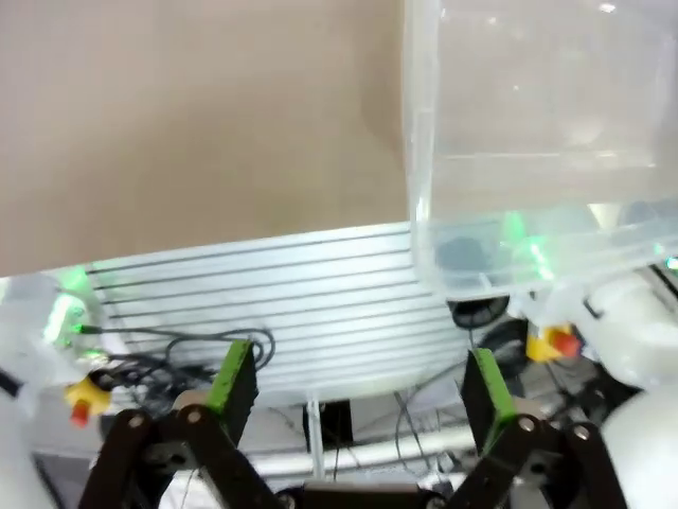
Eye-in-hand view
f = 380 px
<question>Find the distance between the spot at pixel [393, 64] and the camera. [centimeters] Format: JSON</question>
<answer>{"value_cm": 23.3}</answer>
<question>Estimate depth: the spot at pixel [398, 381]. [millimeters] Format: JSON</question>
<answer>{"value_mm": 708}</answer>
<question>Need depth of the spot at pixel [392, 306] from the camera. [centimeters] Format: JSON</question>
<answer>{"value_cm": 58.0}</answer>
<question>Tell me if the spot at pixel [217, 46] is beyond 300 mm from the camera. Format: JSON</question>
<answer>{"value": false}</answer>
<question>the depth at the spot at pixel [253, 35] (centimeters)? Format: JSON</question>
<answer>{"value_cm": 21.0}</answer>
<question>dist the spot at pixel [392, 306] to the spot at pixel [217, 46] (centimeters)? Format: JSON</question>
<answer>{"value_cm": 45.3}</answer>
